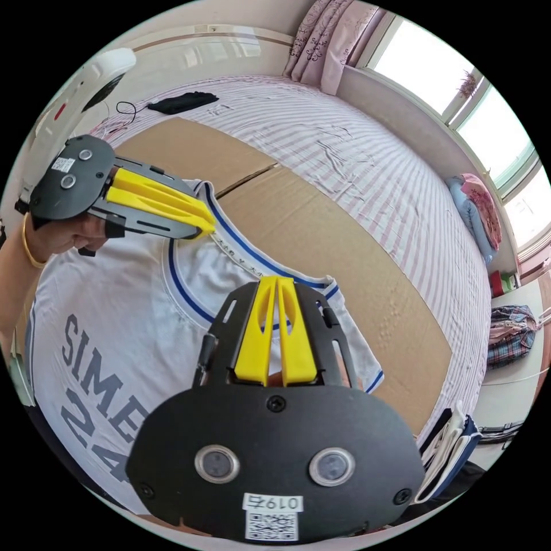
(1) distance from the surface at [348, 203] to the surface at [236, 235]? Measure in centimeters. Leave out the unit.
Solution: 34
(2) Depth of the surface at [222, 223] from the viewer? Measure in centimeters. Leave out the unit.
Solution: 27
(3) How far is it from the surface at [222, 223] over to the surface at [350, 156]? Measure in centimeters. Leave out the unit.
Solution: 62
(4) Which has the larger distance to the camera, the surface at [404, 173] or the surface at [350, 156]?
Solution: surface at [404, 173]
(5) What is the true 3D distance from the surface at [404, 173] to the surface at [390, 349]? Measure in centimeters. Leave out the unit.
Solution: 95
